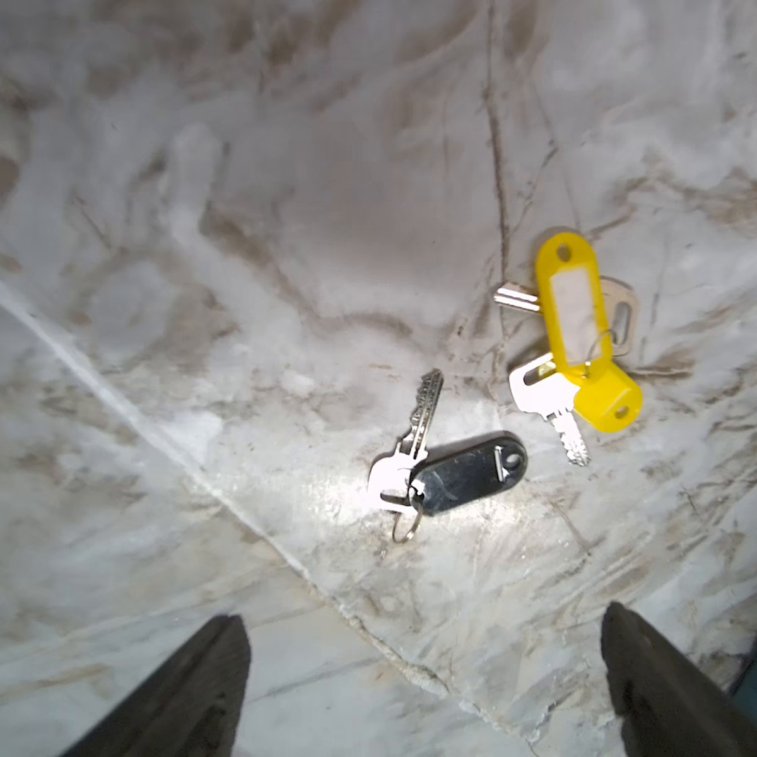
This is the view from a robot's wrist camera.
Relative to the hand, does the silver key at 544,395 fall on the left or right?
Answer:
right
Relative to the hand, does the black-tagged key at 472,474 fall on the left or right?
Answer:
right
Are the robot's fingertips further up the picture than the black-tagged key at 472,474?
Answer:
no
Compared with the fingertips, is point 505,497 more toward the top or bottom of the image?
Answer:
top
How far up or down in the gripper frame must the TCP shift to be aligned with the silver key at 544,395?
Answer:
up 1.4 centimeters
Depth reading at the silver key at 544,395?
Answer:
about 16.3 centimeters
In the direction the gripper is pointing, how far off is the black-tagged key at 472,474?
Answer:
about 7.2 centimeters
